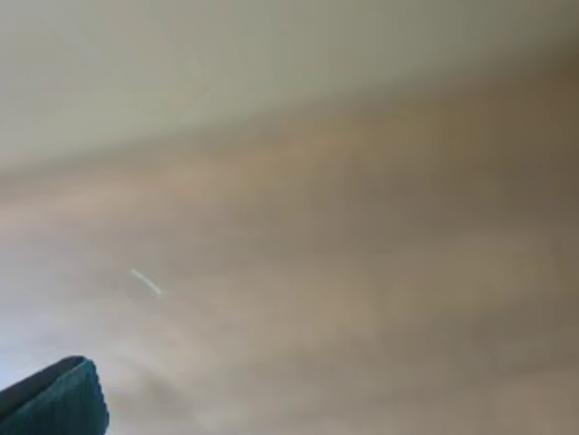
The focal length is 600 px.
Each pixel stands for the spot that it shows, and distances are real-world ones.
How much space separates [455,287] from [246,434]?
0.18m

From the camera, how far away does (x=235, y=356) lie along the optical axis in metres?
0.46

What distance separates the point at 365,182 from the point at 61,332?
0.26 m

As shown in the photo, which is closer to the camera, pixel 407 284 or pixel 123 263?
pixel 407 284

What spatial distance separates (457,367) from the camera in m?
0.42

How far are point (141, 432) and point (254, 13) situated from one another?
0.30m

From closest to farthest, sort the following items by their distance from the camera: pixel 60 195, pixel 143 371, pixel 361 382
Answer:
pixel 361 382
pixel 143 371
pixel 60 195

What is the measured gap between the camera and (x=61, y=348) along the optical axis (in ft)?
1.58

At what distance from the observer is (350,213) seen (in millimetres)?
492

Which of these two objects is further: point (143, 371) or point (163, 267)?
point (163, 267)

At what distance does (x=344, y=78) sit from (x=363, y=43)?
0.04 m

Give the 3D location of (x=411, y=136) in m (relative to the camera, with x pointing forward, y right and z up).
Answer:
(0.516, 0.108, 0.072)

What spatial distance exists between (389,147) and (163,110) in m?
0.19

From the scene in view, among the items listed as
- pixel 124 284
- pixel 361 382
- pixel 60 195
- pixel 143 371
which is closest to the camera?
pixel 361 382

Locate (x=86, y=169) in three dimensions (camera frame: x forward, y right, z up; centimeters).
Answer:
(53.4, -16.6, 4.2)

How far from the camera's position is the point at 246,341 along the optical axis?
460 mm

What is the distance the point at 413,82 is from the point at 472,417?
0.27 metres

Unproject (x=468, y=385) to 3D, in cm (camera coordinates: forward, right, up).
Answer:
(41.8, 12.7, -11.9)

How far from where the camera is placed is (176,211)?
0.52 meters

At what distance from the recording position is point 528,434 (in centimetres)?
39.7

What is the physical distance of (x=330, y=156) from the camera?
520 mm

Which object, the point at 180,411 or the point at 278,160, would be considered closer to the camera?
the point at 180,411

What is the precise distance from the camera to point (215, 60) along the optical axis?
44.3 centimetres
